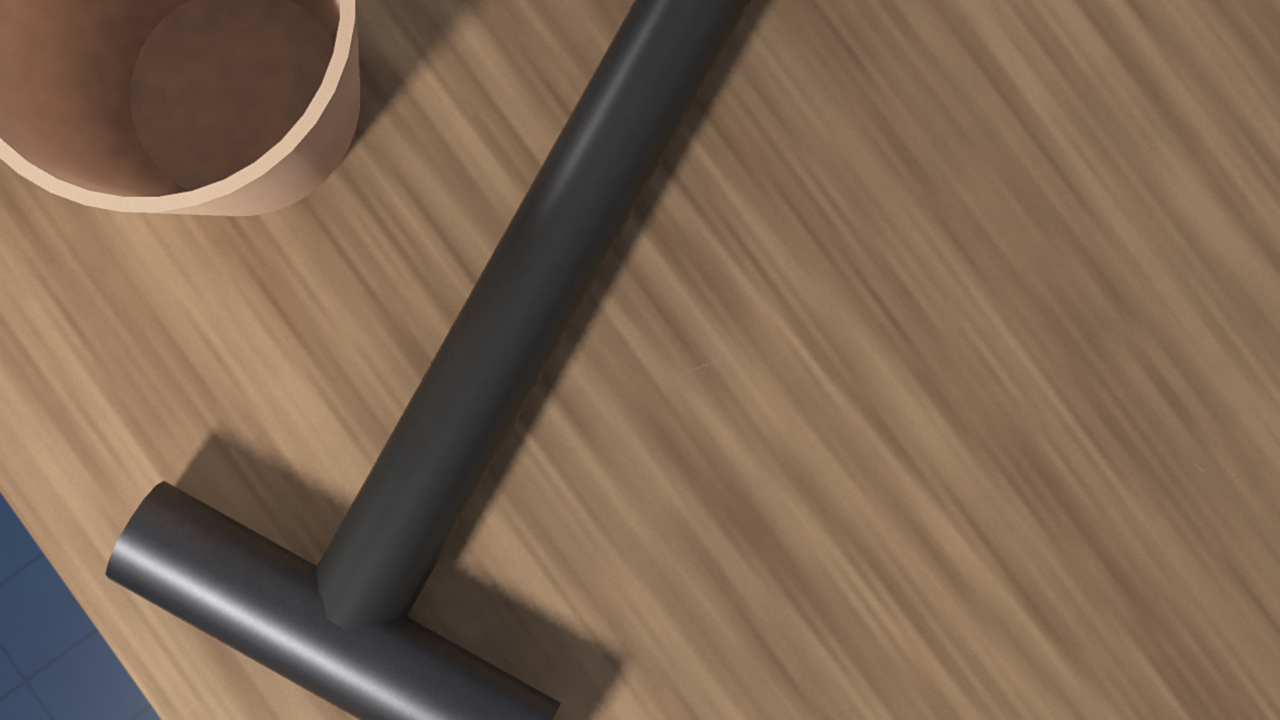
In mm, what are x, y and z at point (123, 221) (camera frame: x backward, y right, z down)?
(-550, -129, -35)

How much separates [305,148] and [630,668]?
16.1 centimetres

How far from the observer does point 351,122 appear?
52.6 centimetres

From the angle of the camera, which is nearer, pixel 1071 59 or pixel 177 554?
pixel 177 554

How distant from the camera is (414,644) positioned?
52.1cm

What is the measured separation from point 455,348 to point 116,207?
4.21 inches

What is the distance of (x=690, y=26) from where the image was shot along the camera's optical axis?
528 mm

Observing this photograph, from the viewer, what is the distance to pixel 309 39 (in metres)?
0.549

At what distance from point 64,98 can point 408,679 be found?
15.6cm

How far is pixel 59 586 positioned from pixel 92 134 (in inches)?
36.58

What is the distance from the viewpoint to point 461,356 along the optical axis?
524 millimetres

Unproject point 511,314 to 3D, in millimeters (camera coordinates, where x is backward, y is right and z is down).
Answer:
(-523, -30, -11)

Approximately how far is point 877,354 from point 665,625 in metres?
0.085

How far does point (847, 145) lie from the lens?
551 mm

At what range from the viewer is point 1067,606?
54.4 cm

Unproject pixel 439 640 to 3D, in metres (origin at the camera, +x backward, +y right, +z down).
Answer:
(-0.527, -0.048, 0.067)

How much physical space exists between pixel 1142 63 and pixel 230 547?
0.834 feet

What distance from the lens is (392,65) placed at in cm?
55.2

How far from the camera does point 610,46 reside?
0.536 metres
